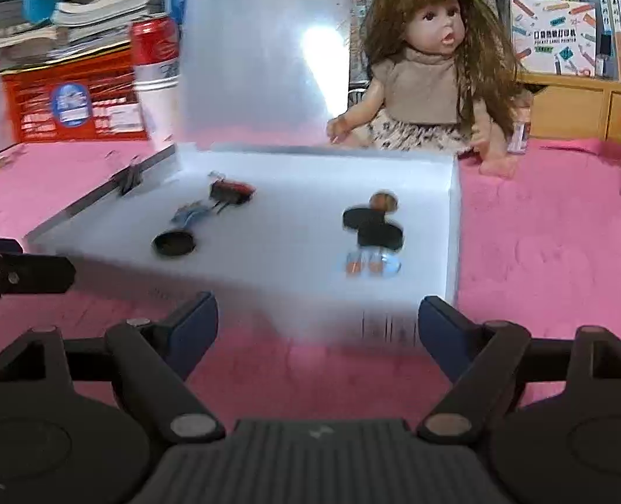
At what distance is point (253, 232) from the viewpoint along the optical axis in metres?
0.34

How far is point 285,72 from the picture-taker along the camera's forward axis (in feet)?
1.61

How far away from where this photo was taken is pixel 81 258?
256 millimetres

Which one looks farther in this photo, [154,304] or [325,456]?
[154,304]

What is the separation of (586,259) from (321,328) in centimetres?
20.3

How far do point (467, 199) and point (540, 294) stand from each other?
0.470 ft

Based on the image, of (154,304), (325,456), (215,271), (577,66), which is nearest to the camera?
(325,456)

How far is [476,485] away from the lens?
0.153ft

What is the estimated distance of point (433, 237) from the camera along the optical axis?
1.024 ft

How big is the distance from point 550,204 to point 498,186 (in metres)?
0.06

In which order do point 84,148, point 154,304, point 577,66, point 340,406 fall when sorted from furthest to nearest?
point 84,148 → point 577,66 → point 154,304 → point 340,406

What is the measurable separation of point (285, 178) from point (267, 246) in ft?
0.39

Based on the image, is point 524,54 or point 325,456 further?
point 524,54

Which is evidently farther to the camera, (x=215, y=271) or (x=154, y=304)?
(x=215, y=271)

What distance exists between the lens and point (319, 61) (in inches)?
18.98

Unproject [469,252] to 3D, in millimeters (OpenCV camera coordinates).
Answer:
(113, 2, 297)

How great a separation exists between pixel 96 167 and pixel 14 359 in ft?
1.68

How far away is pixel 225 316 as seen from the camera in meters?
0.24

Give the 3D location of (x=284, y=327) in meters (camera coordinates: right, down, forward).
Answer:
(-0.013, 0.040, 0.226)

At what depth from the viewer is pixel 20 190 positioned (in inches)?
18.11

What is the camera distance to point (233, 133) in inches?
20.22

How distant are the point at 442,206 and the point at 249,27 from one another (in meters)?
0.34

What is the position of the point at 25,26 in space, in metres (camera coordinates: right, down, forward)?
(-0.522, -0.384, 0.583)
